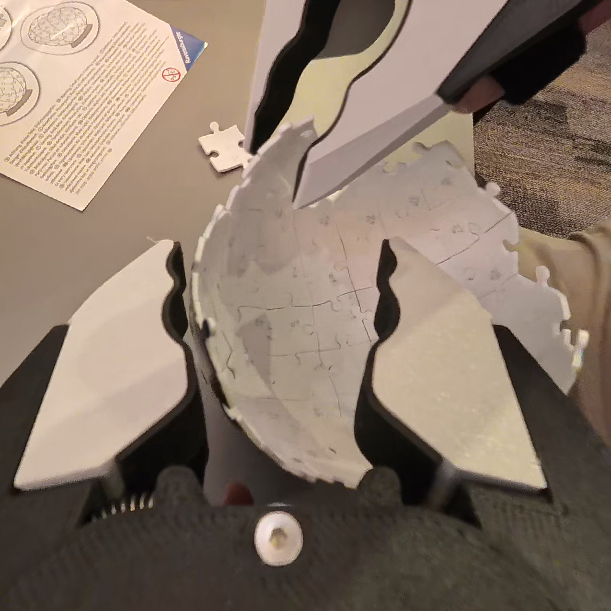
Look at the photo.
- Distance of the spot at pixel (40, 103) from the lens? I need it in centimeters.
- 21.3 cm.
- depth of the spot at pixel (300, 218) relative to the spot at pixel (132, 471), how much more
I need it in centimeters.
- 10.5 cm.
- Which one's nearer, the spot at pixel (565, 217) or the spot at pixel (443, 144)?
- The spot at pixel (443, 144).
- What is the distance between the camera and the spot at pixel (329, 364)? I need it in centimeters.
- 17.5 cm.
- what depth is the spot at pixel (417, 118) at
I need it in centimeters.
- 10.6 cm.
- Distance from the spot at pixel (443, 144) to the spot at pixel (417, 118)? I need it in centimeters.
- 5.9 cm.
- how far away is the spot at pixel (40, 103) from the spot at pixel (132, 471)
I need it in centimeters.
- 25.0 cm.
